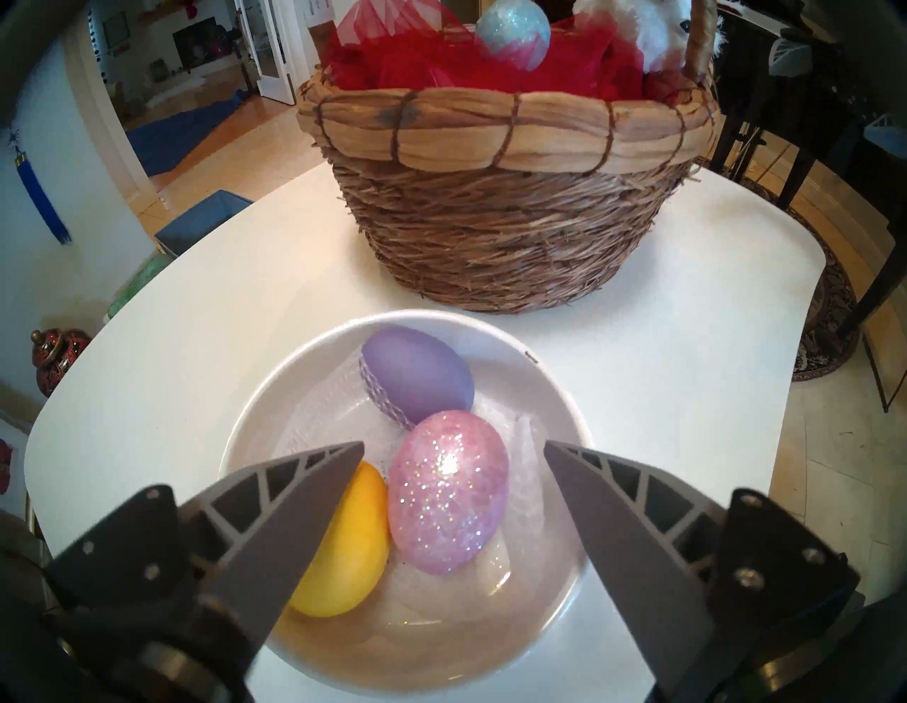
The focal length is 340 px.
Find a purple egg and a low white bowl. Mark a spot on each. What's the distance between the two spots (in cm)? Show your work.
Purple egg: pixel (417, 376), depth ≈ 13.8 cm
Low white bowl: pixel (431, 633), depth ≈ 11.1 cm
Difference in the image plane ≈ 9.1 cm
Depth difference = 13.8 - 11.1 = 2.7 cm
Total distance = √(difference in the image plane² + depth difference²) = √(9.1² + 2.7²) = 9.5 cm
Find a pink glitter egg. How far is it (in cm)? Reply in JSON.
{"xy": [450, 491], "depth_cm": 10.8}
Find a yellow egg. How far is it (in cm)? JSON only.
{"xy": [343, 545], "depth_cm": 10.3}
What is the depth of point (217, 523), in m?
0.067
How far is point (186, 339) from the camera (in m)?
0.221
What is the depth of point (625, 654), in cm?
11.9
